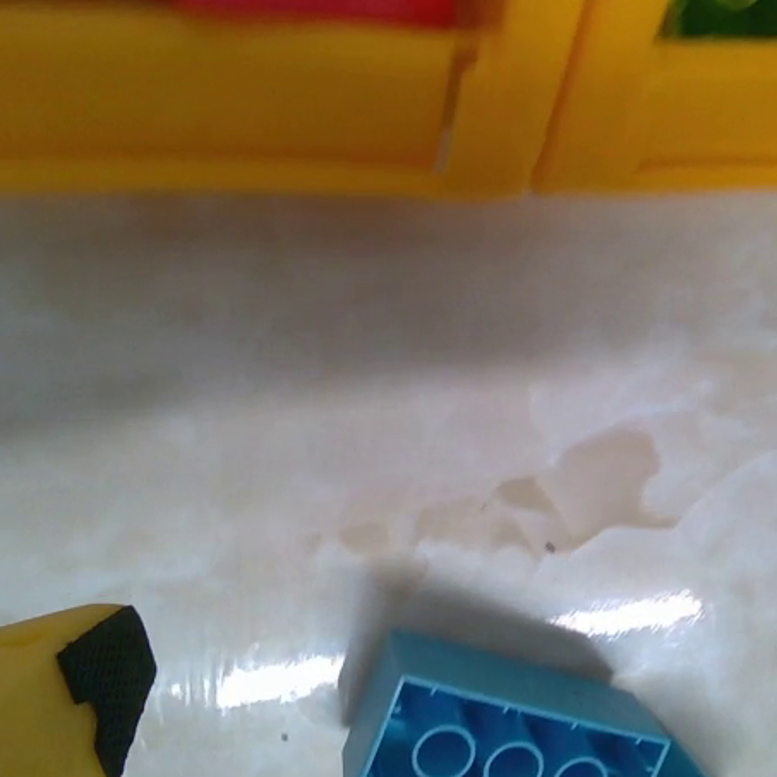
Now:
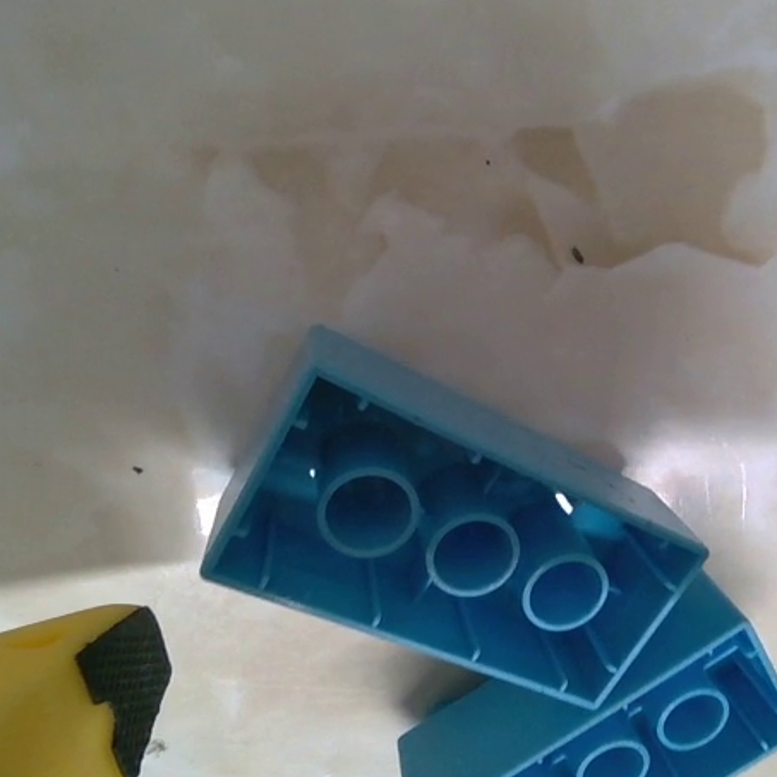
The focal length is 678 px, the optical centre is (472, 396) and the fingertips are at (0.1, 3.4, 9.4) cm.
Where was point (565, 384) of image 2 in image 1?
[559, 629]
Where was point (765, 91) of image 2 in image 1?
[649, 427]
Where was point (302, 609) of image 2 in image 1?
out of view
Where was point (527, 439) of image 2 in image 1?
[538, 681]
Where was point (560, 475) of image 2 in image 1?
[565, 711]
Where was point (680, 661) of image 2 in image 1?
out of view
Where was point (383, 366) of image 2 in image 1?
[438, 649]
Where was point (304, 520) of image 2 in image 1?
[400, 761]
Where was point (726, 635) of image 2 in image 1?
out of view
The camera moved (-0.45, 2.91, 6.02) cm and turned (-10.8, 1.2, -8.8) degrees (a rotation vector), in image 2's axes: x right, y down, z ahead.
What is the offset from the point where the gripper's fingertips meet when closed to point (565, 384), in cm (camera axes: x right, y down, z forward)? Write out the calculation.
In image 1: (559, 629)
Lens distortion: small
Corrected for the turn = (559, 629) rotated by (10.8, -1.2, 8.8) degrees = (516, 502)
Shift in y = 502 − 384 = 118 px
Pixels from centre = 502 − 396 = 106 px
Depth = (focal length × move down − pixels from centre × move ahead) / shift = (678 × 2.91 − 106 × 6.02) / 118 = (1972.98 − 638.12) / 118 = 1334.86 / 118 = 11.3 cm
Right of the camera = (x − centre x) × depth / focal length = (565 − 472) × 11.3 / 678 = 1.6 cm
Down from the camera = (y − centre y) × depth / focal length = (384 − 396) × 11.3 / 678 = -0.2 cm
From the fingertips = (right, down, depth) − fingertips = (1.6, -0.2, 11.3) − (0.1, 3.4, 9.4) = (1.5, -3.6, 1.9) cm
Between the fingers? no
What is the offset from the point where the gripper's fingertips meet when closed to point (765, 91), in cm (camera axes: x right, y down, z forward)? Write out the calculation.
In image 1: (649, 427)
Lens distortion: small
Corrected for the turn = (649, 427) rotated by (10.8, -1.2, 8.8) degrees = (638, 325)
Shift in y = 325 − 91 = 234 px
Pixels from centre = 325 − 396 = -71 px
Depth = (focal length × move down − pixels from centre × move ahead) / shift = (678 × 2.91 − (-71) × 6.02) / 234 = (1972.98 − (-427.42)) / 234 = 2400.4 / 234 = 10.3 cm
Right of the camera = (x − centre x) × depth / focal length = (765 − 472) × 10.3 / 678 = 4.5 cm
Down from the camera = (y − centre y) × depth / focal length = (91 − 396) × 10.3 / 678 = -4.6 cm
From the fingertips = (right, down, depth) − fingertips = (4.5, -4.6, 10.3) − (0.1, 3.4, 9.4) = (4.4, -8.0, 0.9) cm
Between the fingers? no
